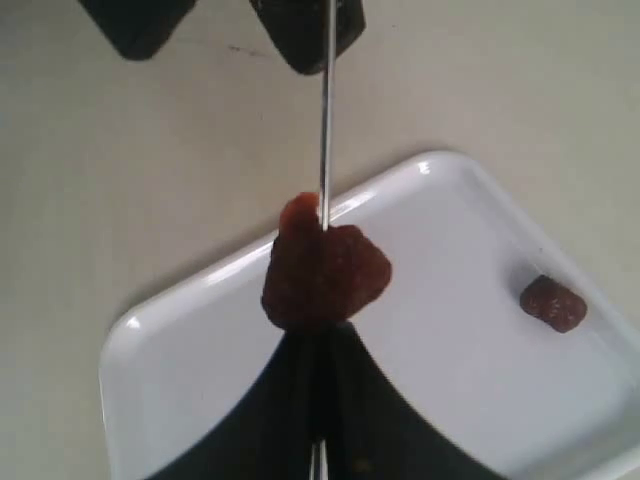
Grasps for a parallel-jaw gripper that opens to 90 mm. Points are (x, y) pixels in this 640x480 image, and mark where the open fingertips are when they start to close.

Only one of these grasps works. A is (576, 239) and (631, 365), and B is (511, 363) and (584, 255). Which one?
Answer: B

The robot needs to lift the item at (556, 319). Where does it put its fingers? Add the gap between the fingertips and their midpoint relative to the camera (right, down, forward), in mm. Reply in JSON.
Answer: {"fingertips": [[522, 341], [580, 282]], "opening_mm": 41, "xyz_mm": [111, 44, 237]}

